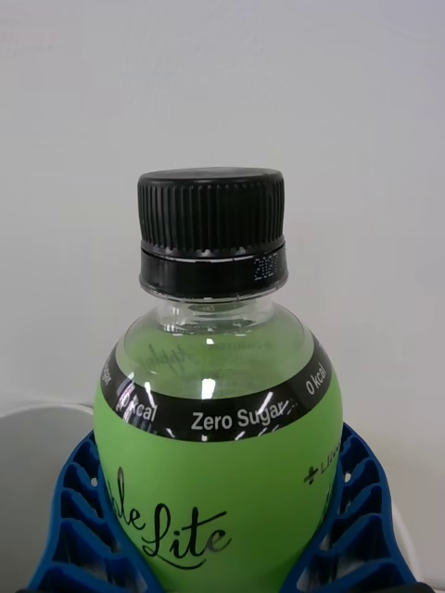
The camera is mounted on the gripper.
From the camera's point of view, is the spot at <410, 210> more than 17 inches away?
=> Nope.
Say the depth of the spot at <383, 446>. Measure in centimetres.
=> 32.3
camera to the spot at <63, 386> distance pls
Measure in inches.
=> 14.2
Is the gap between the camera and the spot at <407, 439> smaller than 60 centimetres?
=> Yep.
